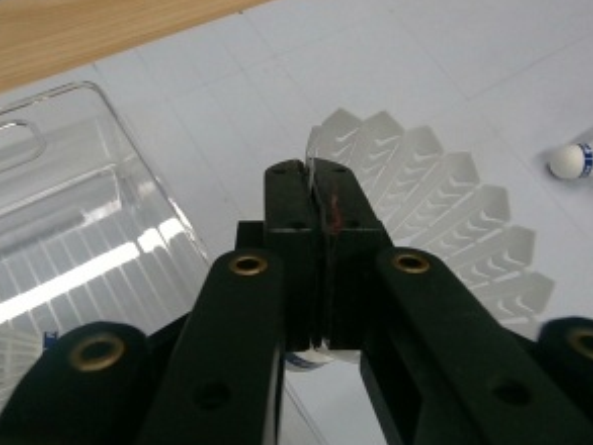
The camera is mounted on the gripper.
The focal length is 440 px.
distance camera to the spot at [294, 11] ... 35.0 cm
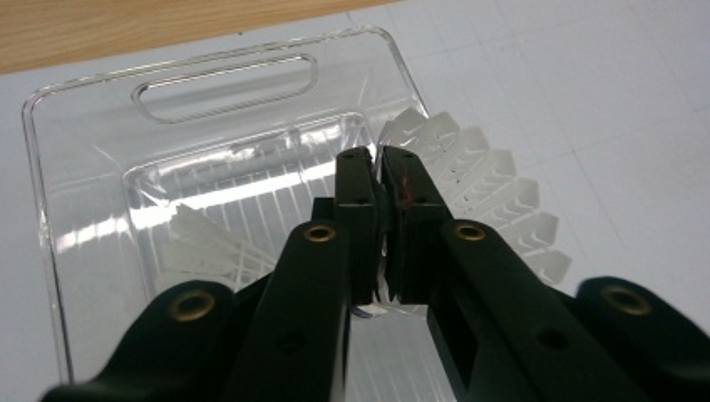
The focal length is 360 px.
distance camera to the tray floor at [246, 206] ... 21.4 cm
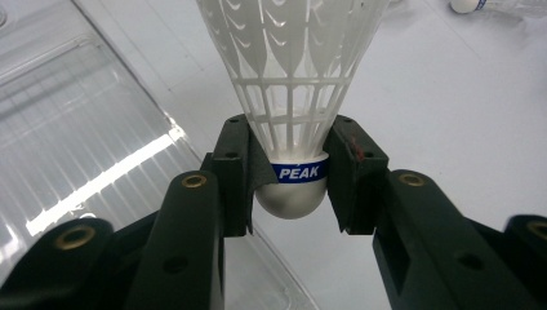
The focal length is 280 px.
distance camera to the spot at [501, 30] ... 26.3 cm
